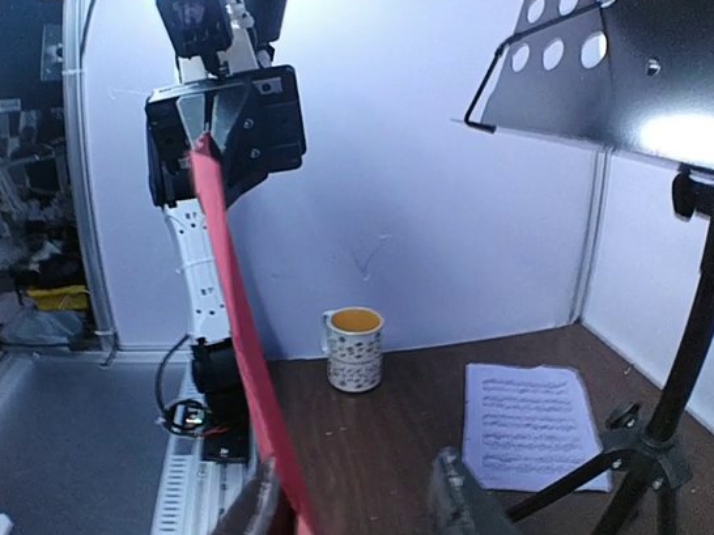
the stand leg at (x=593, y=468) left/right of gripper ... right
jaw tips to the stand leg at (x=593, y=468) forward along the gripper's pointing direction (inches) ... 3.6
